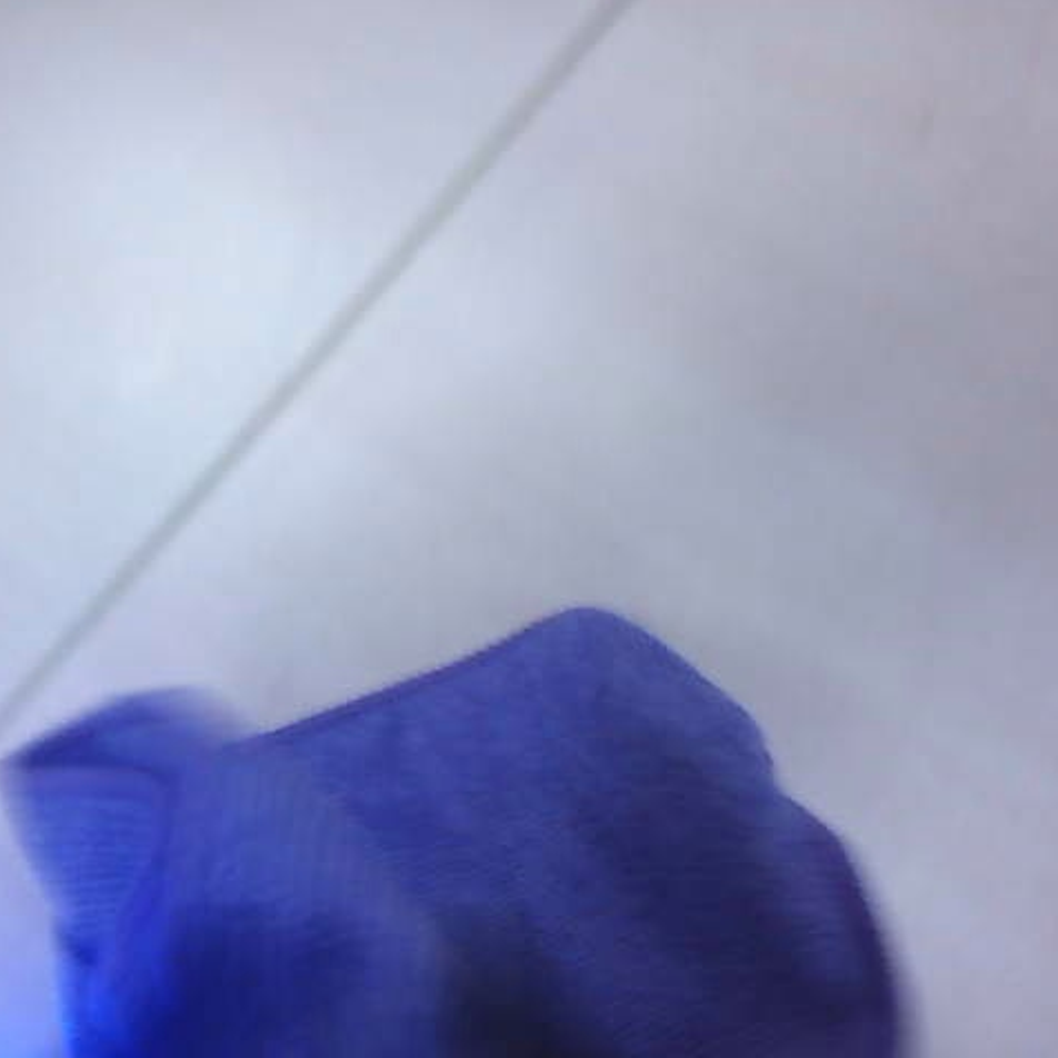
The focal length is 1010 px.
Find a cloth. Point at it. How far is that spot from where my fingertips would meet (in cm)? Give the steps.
Where the fingertips would meet: at (353, 914), depth ≈ 9.6 cm
Cloth: at (536, 847), depth ≈ 23.4 cm
Forward = object depth − fingertip depth = 23.4 − 9.6 = 13.8 cm
Right of the fingertips ≈ 2.9 cm
Down from the fingertips ≈ 3.8 cm
Total distance = √(forward² + right² + down²) = √(13.8² + 2.9² + 3.8²) = 14.6 cm
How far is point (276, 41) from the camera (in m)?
0.335
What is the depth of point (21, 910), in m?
0.260
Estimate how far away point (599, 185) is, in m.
0.302
